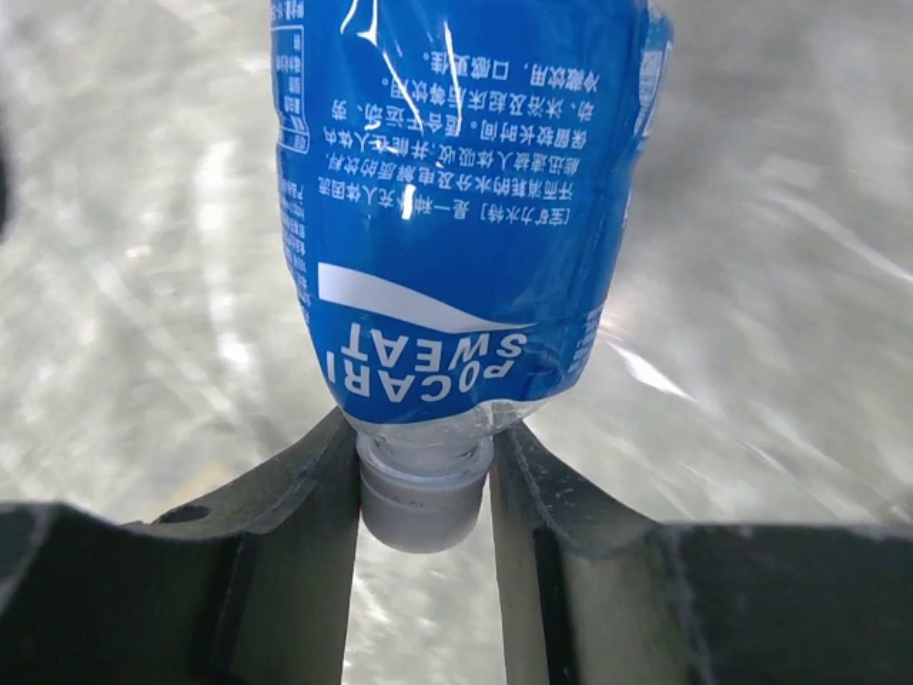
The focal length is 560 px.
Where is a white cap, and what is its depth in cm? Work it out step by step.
Pixel: (420, 514)
Endpoints: (361, 493), (481, 496)
Span in pixels = √((481 - 361)² + (496 - 493)²) = 120 px
Physical span ≈ 2.6 cm
Depth = focal length · physical span / span in pixels = 560 · 2.6 / 120 = 12.1 cm
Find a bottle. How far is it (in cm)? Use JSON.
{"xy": [461, 136], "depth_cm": 7.5}
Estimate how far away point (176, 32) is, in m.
0.211
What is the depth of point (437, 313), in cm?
8.7
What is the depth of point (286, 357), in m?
0.253
